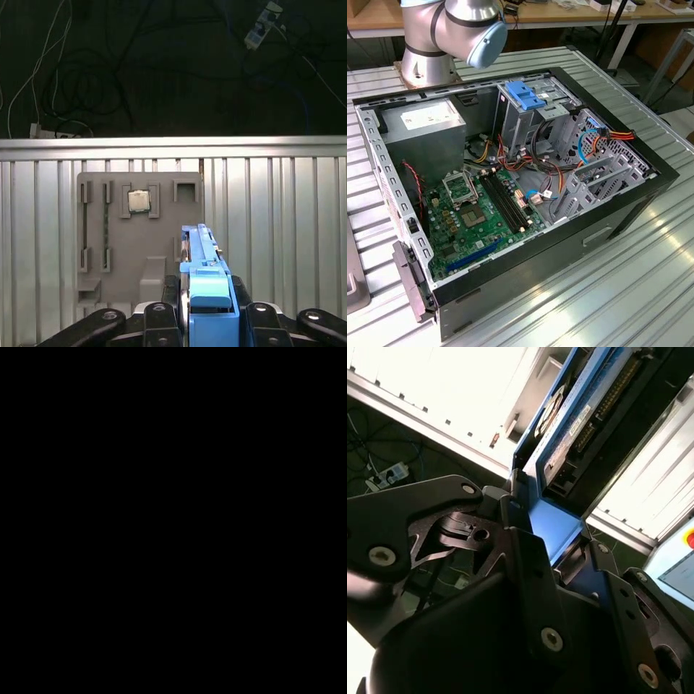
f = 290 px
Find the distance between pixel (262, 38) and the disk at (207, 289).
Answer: 1.45 m
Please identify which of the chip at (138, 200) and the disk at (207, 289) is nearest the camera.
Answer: The disk
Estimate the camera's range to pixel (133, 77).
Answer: 1.34 m
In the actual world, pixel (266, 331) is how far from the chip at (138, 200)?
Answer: 0.39 m
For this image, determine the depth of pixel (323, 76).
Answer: 1.33 m
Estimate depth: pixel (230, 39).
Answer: 1.33 m
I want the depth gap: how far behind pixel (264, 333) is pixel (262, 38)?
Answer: 1.24 m
